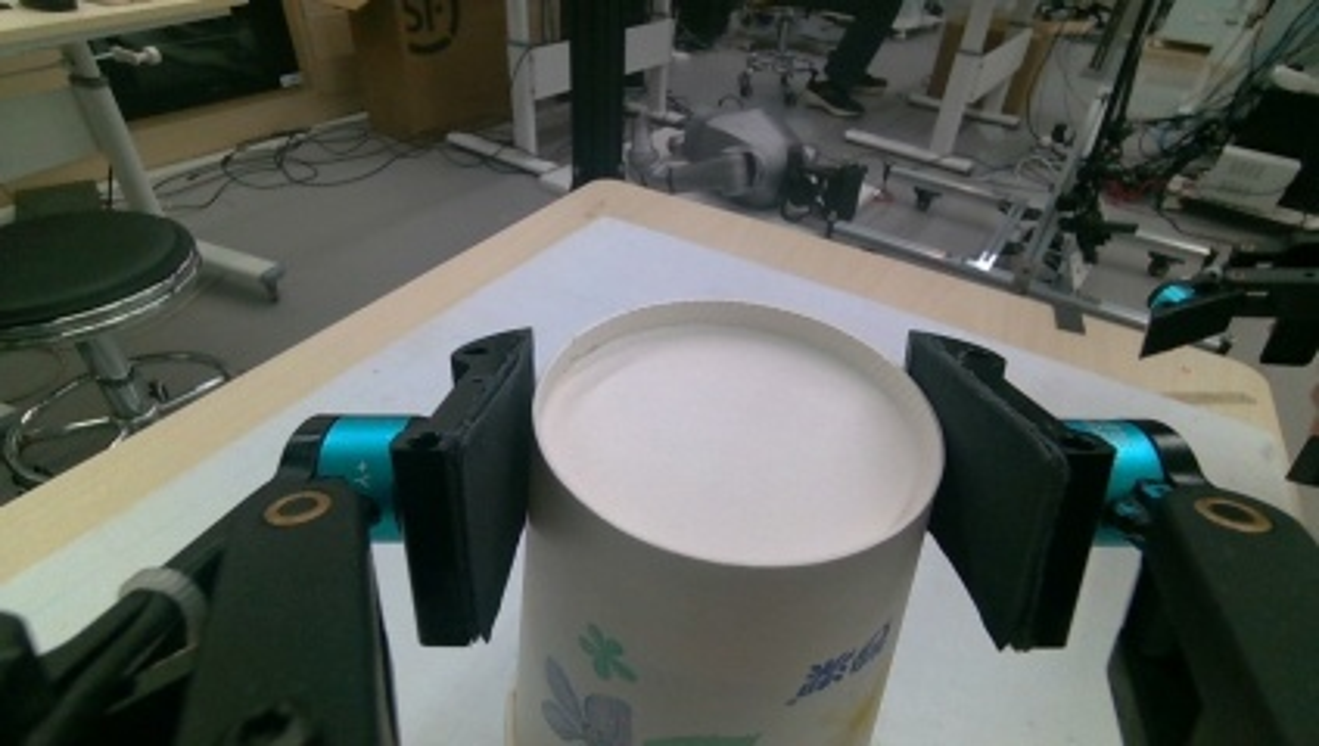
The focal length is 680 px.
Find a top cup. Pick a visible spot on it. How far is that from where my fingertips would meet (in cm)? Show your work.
Where the fingertips would meet: pixel (721, 409), depth ≈ 11.2 cm
Top cup: pixel (723, 514), depth ≈ 7.5 cm
Ahead = object depth − fingertip depth = 7.5 − 11.2 = -3.7 cm
Right of the fingertips ≈ -0.3 cm
Down from the fingertips ≈ 1.0 cm
Total distance = √(ahead² + right² + down²) = √((-3.7)² + (-0.3)² + 1.0²) = 3.8 cm
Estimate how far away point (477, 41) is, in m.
2.241
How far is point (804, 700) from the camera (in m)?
0.076
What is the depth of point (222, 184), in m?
1.960
